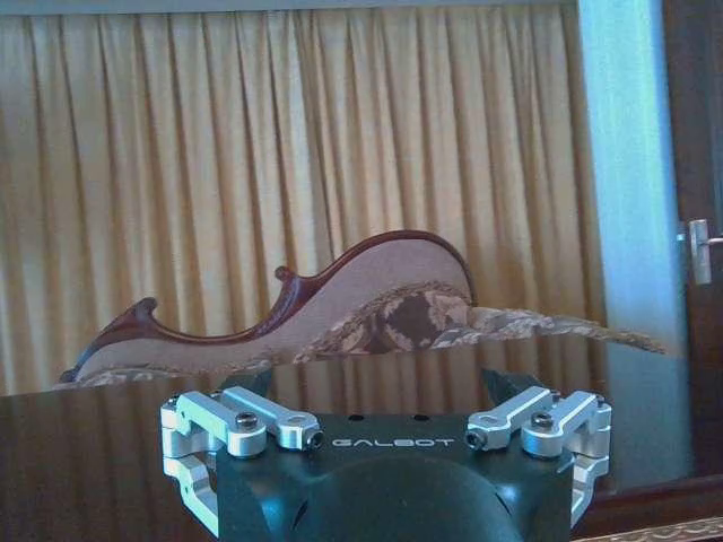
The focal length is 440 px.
Report the point-to-point distance between point (591, 110) and point (358, 27).
A: 272 cm B: 59 cm C: 583 cm D: 127 cm
Answer: D
Quick one: point (348, 70) or point (591, 110), which is farther out from the camera?
A: point (348, 70) B: point (591, 110)
Answer: A
What's the range from the camera to point (19, 215)?
A: 390 cm B: 216 cm
Answer: B
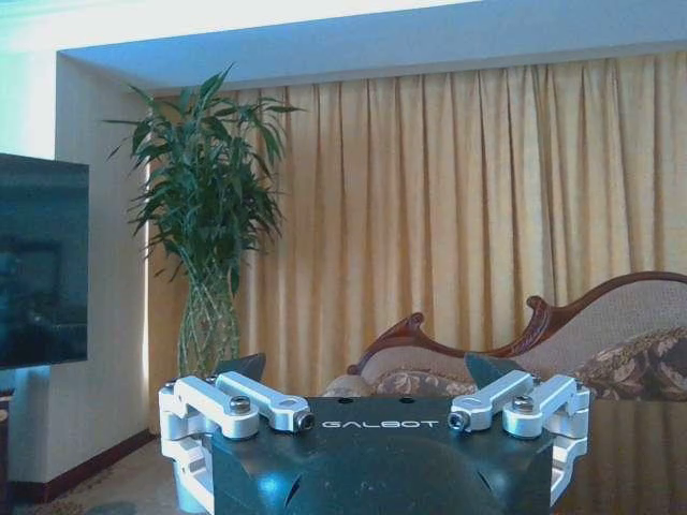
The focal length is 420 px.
Report the point-to-point distance between point (422, 31) and point (198, 258).
A: 153 cm B: 82 cm
Answer: A
Quick one: point (198, 258) or point (604, 244), which is farther out from the camera?
A: point (604, 244) B: point (198, 258)
Answer: A
What's the range from the camera to point (417, 381)?
A: 411 cm B: 174 cm C: 268 cm
Answer: B
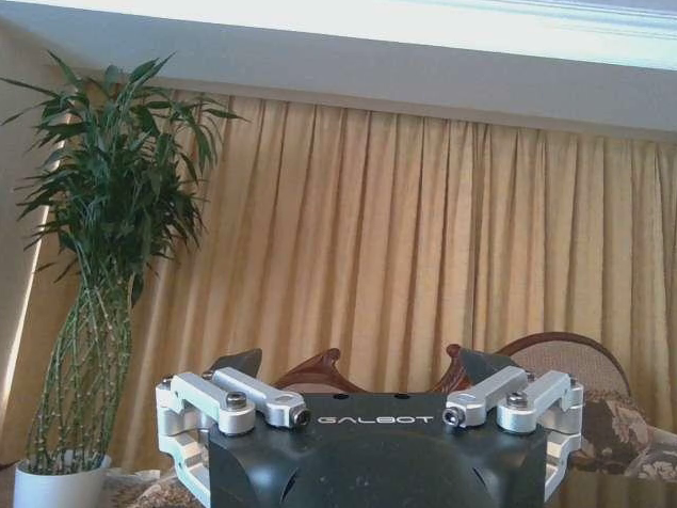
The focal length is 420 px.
Report the point-to-point distance between point (562, 223) and point (465, 85).
A: 351 cm B: 157 cm C: 235 cm D: 105 cm
Answer: D
Quick one: point (562, 223) or point (465, 85), which is farther out from the camera?
A: point (465, 85) B: point (562, 223)
Answer: B
What's the range from the camera to point (161, 370)?
A: 326 cm B: 149 cm C: 220 cm D: 101 cm
Answer: C
